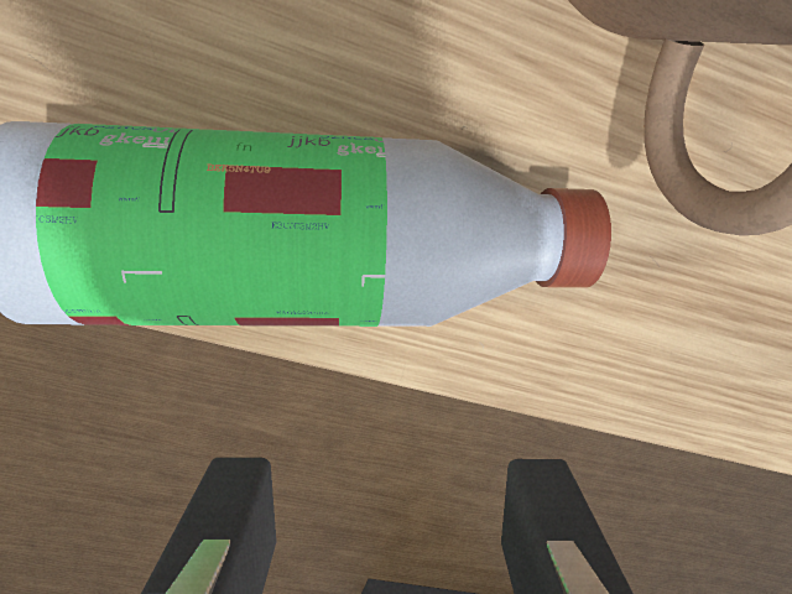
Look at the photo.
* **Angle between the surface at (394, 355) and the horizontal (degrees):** 0
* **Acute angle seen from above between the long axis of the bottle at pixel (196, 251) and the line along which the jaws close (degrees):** 3
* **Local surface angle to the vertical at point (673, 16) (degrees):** 0
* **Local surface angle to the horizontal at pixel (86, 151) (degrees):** 60
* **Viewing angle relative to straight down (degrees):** 27
